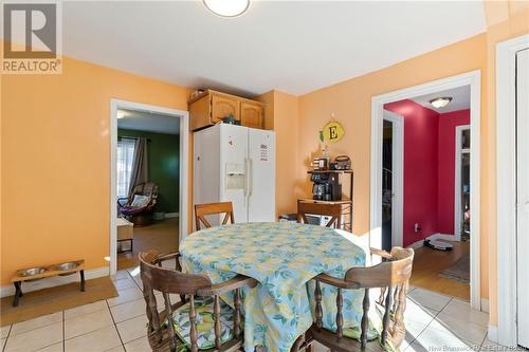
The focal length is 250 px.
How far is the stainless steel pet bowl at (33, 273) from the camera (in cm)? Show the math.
Edge pixels: (17, 274), (45, 269)
True span ≈ 28.3 cm
Apparent span = √((45 - 17)² + (274 - 269)²) = 28 px
Distance = focal length × true span / apparent span = 250 × 28.3 / 28 = 252.7 cm
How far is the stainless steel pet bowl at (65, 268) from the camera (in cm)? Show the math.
Edge pixels: (51, 268), (79, 263)
True span ≈ 31.3 cm
Apparent span = √((79 - 51)² + (268 - 263)²) = 28 px
Distance = focal length × true span / apparent span = 250 × 31.3 / 28 = 279.5 cm
